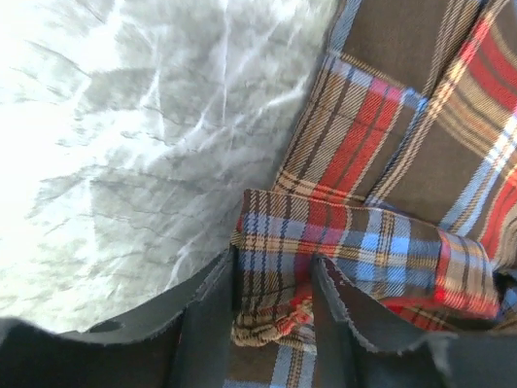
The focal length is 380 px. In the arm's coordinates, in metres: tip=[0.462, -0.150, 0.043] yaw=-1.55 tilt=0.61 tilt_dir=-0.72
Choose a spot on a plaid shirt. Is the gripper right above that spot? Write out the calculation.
Plaid shirt: at (440, 169)
Spot straight below the gripper: (274, 258)
Offset right in the picture ≈ 0.082 m
Offset up in the picture ≈ 0.025 m
Picture right, in the arm's axes = (cos(yaw), sin(yaw)) = (cos(-1.55), sin(-1.55)) = (0.021, -1.000)
Picture up, in the arm's axes = (-sin(yaw), cos(yaw)) = (1.000, 0.021)
Move = offset right × picture right + offset up × picture up = 0.082 × (0.021, -1.000) + 0.025 × (1.000, 0.021) = (0.027, -0.081) m
New position = tip + move = (0.462, -0.150) + (0.027, -0.081) = (0.489, -0.231) m
Length of the move = √(0.027² + (-0.081)²) = 0.085 m
Lined up (within 0.02 m)? 0.085 ≥ 0.02, so no
